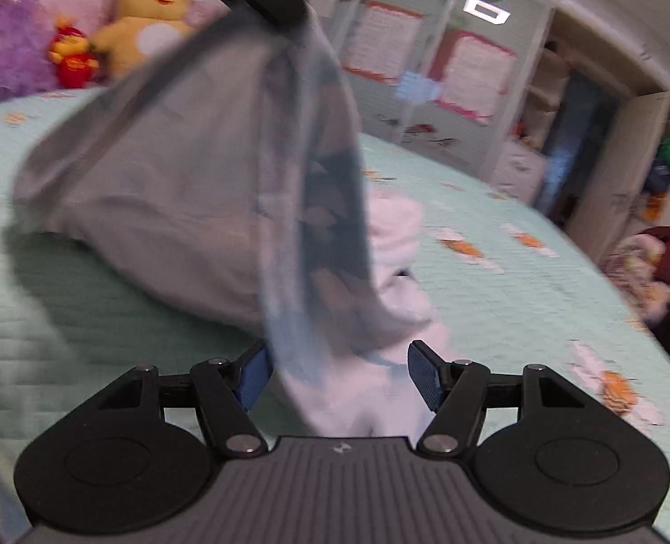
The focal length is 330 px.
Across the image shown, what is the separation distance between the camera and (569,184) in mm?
2889

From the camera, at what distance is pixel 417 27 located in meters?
1.850

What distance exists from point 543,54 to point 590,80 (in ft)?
3.715

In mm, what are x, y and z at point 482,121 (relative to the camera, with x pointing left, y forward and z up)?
(-1026, 2008, 1049)

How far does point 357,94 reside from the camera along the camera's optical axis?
2192 millimetres

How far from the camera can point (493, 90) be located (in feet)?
6.198

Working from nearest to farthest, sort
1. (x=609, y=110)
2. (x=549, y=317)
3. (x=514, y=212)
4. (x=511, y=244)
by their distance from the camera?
(x=549, y=317)
(x=511, y=244)
(x=514, y=212)
(x=609, y=110)

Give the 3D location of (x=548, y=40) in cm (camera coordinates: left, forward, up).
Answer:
(-158.2, 166.0, 173.3)

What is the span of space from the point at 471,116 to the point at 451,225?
6.152 ft

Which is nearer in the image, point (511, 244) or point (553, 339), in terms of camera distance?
point (553, 339)

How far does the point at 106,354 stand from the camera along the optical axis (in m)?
0.153

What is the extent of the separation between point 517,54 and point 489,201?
63.67 inches

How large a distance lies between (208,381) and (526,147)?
8.269ft

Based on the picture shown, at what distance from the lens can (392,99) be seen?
2.139 meters

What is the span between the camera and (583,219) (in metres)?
2.418

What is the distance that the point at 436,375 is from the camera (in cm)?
9.5

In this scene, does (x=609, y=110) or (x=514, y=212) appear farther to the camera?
(x=609, y=110)

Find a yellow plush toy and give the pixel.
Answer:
(150,23)
